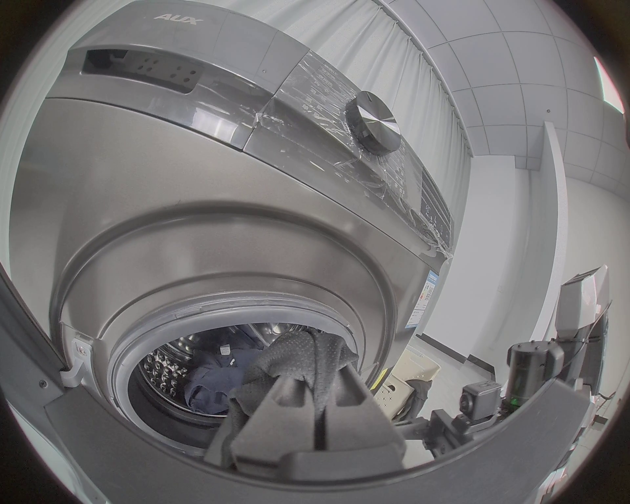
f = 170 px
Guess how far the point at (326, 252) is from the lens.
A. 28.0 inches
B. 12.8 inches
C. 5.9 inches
C

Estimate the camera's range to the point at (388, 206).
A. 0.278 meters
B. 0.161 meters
B

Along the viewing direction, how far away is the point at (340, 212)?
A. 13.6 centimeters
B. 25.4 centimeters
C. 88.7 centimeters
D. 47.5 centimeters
A

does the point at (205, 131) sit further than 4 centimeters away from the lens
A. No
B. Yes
B

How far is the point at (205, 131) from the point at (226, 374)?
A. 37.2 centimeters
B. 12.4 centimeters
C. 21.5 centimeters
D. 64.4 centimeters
A

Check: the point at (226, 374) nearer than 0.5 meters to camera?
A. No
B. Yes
B

